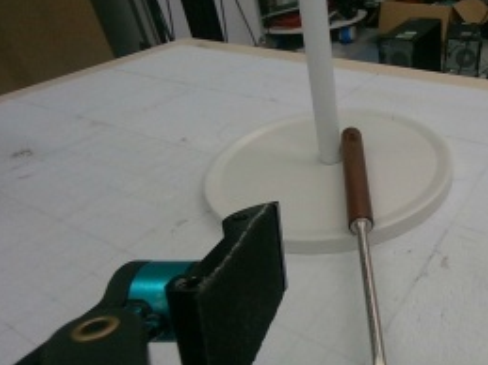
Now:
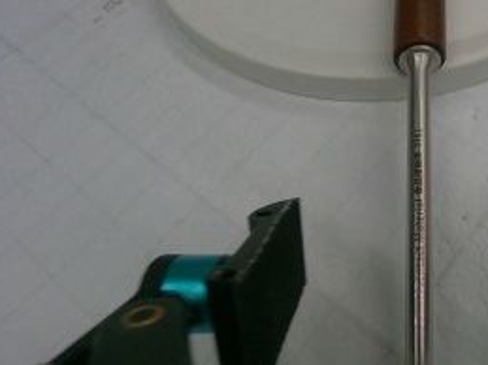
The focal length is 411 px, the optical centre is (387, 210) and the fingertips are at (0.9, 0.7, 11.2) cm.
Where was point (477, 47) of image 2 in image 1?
[391, 219]
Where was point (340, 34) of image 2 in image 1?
[317, 220]
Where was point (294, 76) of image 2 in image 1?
[294, 243]
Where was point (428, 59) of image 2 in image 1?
[365, 224]
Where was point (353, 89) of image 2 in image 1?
[326, 246]
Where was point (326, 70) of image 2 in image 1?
[312, 238]
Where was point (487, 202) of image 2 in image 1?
[406, 290]
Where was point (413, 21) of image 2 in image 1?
[355, 205]
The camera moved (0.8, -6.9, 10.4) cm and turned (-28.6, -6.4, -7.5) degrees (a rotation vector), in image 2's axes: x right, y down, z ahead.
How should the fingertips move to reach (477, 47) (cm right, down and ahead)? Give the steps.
Match in image 1: (391, 219)
Lens distortion: small
Without the rotation = (391, 219) rotated by (28.6, 6.4, 7.5) degrees = (455, 1)
Parallax in y = 1 − 47 = -46 px
Pixels from centre = 1 − 210 = -209 px
Depth = (focal length × move down − pixels from centre × move ahead) / parallax = (411 × (-6.9) − (-209) × 10.4) / (-46) = (-2835.9 − (-2173.6)) / (-46) = -662.3 / (-46) = 14.4 cm
Right of the camera = (x − centre x) × depth / focal length = (477 − 387) × 14.4 / 411 = 3.2 cm
Down from the camera = (y − centre y) × depth / focal length = (47 − 210) × 14.4 / 411 = -5.7 cm
Offset = (right, down, depth) − fingertips = (3.2, -5.7, 14.4) − (0.9, 0.7, 11.2) = (2.3, -6.4, 3.2) cm
Between the fingers? no
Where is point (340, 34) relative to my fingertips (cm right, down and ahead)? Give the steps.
Match in image 1: (317, 220)
Lens distortion: small
Without the rotation = (317, 220) rotated by (28.6, 6.4, 7.5) degrees = (372, -7)
Parallax in y = -7 − 34 = -41 px
Pixels from centre = -7 − 210 = -217 px
Depth = (focal length × move down − pixels from centre × move ahead) / parallax = (411 × (-6.9) − (-217) × 10.4) / (-41) = (-2835.9 − (-2256.8)) / (-41) = -579.1 / (-41) = 14.1 cm
Right of the camera = (x − centre x) × depth / focal length = (340 − 387) × 14.1 / 411 = -1.6 cm
Down from the camera = (y − centre y) × depth / focal length = (34 − 210) × 14.1 / 411 = -6.0 cm
Offset = (right, down, depth) − fingertips = (-1.6, -6.0, 14.1) − (0.9, 0.7, 11.2) = (-2.5, -6.7, 2.9) cm
Between the fingers? no
